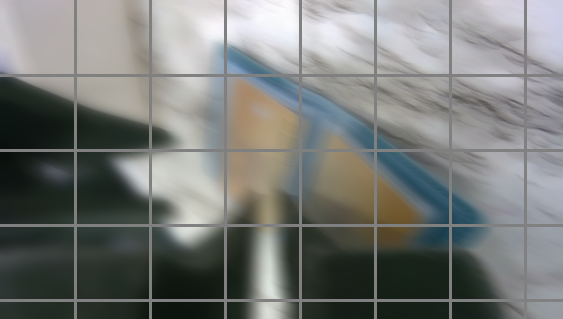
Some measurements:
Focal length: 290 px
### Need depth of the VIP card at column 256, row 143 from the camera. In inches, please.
6.2 inches, roughly.

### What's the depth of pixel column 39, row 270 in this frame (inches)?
Somewhere near 1.2 inches.

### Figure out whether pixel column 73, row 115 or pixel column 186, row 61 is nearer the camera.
Pretty sure it's pixel column 73, row 115.

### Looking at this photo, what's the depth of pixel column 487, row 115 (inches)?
Pixel column 487, row 115 sits about 3.7 inches away.

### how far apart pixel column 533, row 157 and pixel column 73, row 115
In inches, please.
~7.4 inches

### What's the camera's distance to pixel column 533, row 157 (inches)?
Depth: 3.5 inches.

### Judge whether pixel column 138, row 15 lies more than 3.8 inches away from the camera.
Yes.

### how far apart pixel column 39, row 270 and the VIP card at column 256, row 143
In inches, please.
That's roughly 5.0 inches.

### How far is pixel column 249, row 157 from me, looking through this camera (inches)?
It's roughly 6.5 inches from the lens.

